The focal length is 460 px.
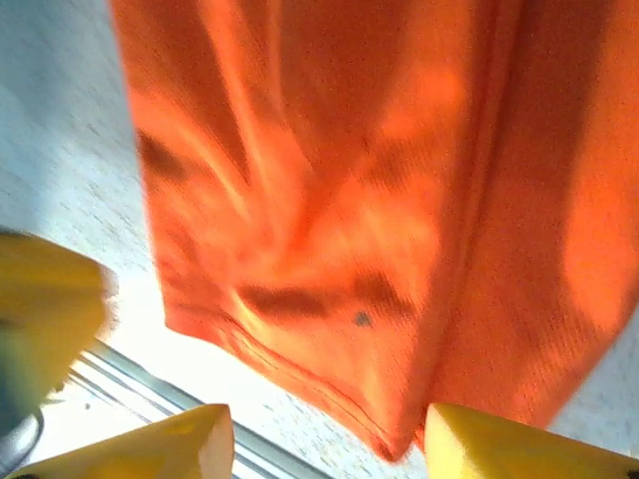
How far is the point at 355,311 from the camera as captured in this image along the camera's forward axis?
0.515 ft

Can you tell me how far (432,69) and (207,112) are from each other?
8.7 centimetres

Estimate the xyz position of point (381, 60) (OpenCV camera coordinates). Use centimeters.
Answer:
(1.7, -4.8, 12.4)

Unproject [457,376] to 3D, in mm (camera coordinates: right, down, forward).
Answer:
(47, 47, 155)

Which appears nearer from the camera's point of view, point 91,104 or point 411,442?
point 411,442

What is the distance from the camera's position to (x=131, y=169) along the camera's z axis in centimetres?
21.5

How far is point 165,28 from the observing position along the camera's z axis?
0.159 m

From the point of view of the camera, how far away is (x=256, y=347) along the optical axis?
19.7 centimetres

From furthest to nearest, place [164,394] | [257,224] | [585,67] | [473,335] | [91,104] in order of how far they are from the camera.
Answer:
[164,394] → [91,104] → [257,224] → [473,335] → [585,67]

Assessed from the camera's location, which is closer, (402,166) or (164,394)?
(402,166)

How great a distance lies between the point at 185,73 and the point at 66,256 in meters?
0.077

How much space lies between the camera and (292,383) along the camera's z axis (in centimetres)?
19.0

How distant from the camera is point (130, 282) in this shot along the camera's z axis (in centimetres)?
26.1

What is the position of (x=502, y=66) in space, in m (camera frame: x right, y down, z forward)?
(0.045, -0.042, 0.112)

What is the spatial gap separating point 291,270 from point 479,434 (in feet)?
0.353

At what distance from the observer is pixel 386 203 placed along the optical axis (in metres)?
0.138

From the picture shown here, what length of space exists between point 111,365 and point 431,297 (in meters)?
0.280

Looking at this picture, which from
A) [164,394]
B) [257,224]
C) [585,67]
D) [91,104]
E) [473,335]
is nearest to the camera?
[585,67]

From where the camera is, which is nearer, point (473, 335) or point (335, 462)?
point (473, 335)

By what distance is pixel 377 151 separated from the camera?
135mm

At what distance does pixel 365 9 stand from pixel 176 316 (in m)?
0.169

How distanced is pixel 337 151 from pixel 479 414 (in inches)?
3.46

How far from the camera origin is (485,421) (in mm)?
79
